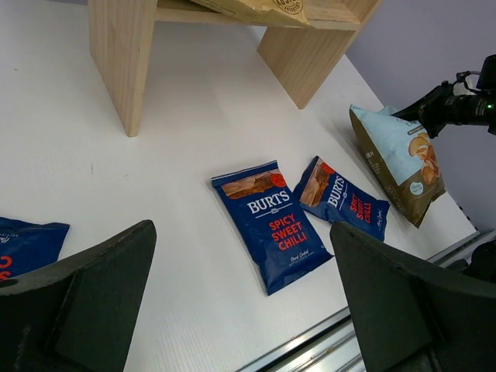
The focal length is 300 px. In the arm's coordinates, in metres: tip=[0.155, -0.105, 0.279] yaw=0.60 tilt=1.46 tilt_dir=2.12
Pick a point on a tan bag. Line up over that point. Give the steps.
Tan bag: pixel (284, 12)
Going straight down, the gripper lands at: (161, 320)
Gap right in the picture: about 0.063 m
Gap up in the picture: about 0.325 m
Picture right, in the arm's axes = (cos(yaw), sin(yaw)) = (cos(0.60), sin(0.60)) = (0.825, 0.565)
Picture up, in the arm's axes = (-sin(yaw), cos(yaw)) = (-0.565, 0.825)
Move = gap right * picture right + gap up * picture up = 0.063 * (0.825, 0.565) + 0.325 * (-0.565, 0.825) = (-0.132, 0.304) m
New position = tip + move = (0.155, -0.105) + (-0.132, 0.304) = (0.023, 0.199) m
Distance to move = sqrt((-0.132)^2 + 0.304^2) = 0.331 m
Lined up before the move (within 0.02 m)? 0.331 >= 0.02, so no
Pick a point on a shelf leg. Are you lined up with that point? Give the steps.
Shelf leg: pixel (121, 23)
Going straight down, the gripper lands at: (161, 320)
Gap right in the picture: about -0.124 m
Gap up in the picture: about 0.313 m
Picture right, in the arm's axes = (cos(yaw), sin(yaw)) = (cos(0.60), sin(0.60)) = (0.825, 0.565)
Picture up, in the arm's axes = (-sin(yaw), cos(yaw)) = (-0.565, 0.825)
Move = gap right * picture right + gap up * picture up = -0.124 * (0.825, 0.565) + 0.313 * (-0.565, 0.825) = (-0.279, 0.188) m
New position = tip + move = (0.155, -0.105) + (-0.279, 0.188) = (-0.124, 0.083) m
Distance to move = sqrt((-0.279)^2 + 0.188^2) = 0.336 m
Lined up (within 0.02 m)? 0.336 >= 0.02, so no
